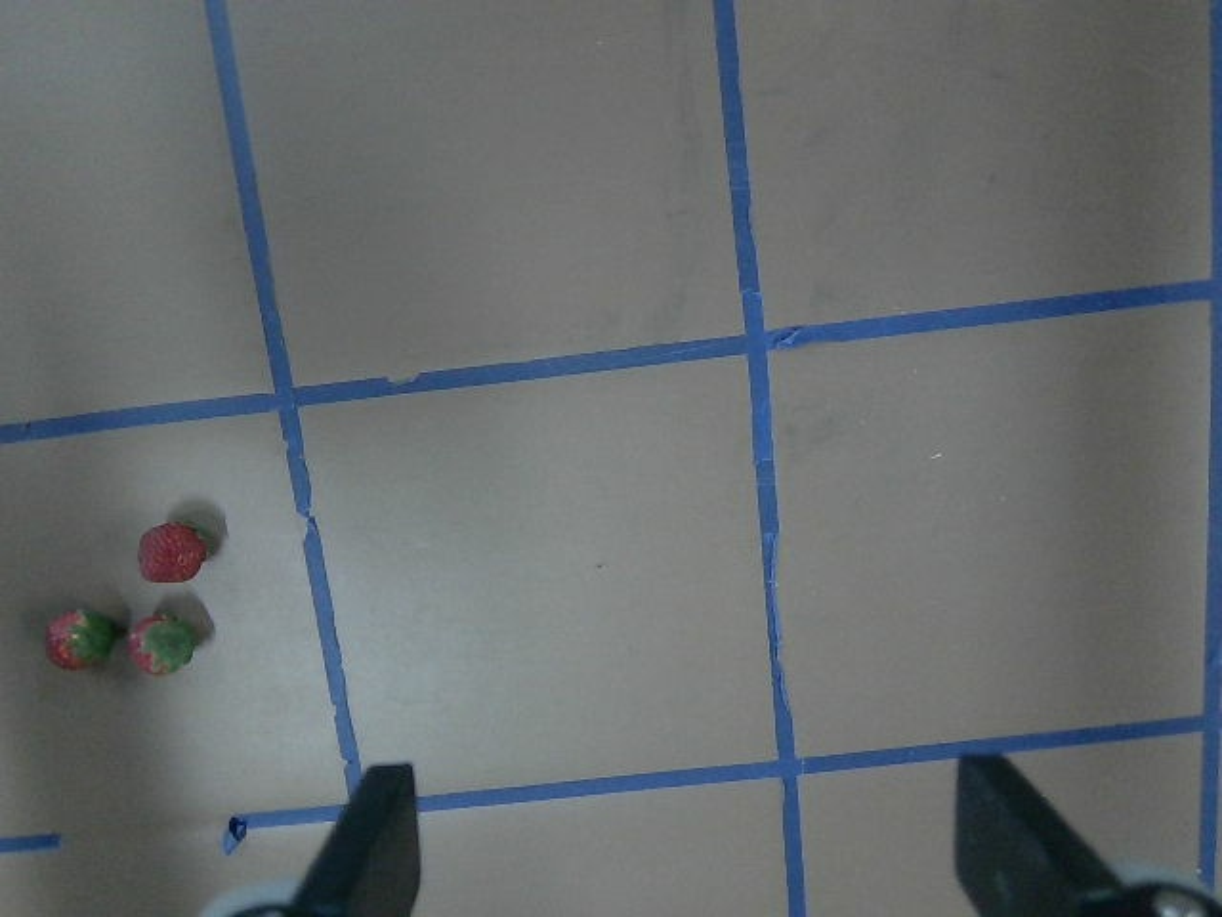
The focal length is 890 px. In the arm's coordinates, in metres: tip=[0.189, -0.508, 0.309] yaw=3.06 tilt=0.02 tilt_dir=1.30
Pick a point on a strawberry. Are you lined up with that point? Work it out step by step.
Strawberry: pixel (83, 635)
Going straight down, the gripper lands at: (644, 499)
Error right in the picture ≈ -0.292 m
Error up in the picture ≈ -0.061 m
Picture right, in the arm's axes = (cos(yaw), sin(yaw)) = (cos(3.06), sin(3.06)) = (-0.997, 0.082)
Picture up, in the arm's axes = (-sin(yaw), cos(yaw)) = (-0.082, -0.997)
Move = error right × picture right + error up × picture up = -0.292 × (-0.997, 0.082) + (-0.061) × (-0.082, -0.997) = (0.296, 0.037) m
Goal = tip + move = (0.189, -0.508) + (0.296, 0.037) = (0.485, -0.471) m
Length of the move = √(0.296² + 0.037²) = 0.298 m
Lined up (within 0.02 m)? 0.298 ≥ 0.02, so no
